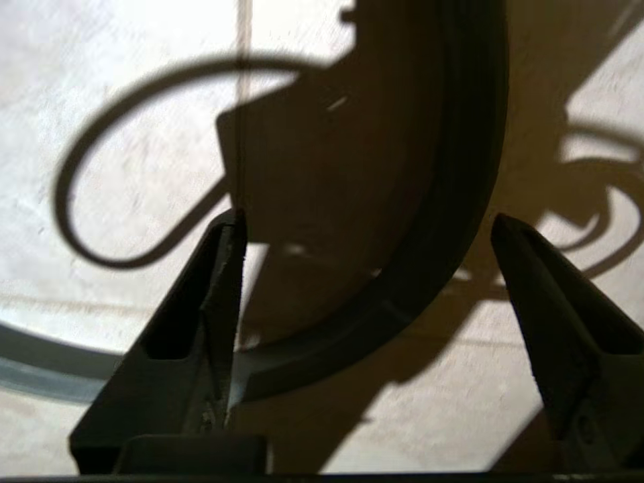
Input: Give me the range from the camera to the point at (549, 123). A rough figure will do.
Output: I'd estimate 0.14 m.
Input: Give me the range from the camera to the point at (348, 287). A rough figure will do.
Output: I'd estimate 0.18 m.
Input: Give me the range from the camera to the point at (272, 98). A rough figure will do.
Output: I'd estimate 0.14 m.
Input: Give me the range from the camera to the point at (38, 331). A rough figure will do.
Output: I'd estimate 0.18 m.
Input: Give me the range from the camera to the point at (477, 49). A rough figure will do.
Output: I'd estimate 0.13 m.
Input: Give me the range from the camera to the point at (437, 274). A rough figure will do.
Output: I'd estimate 0.16 m.
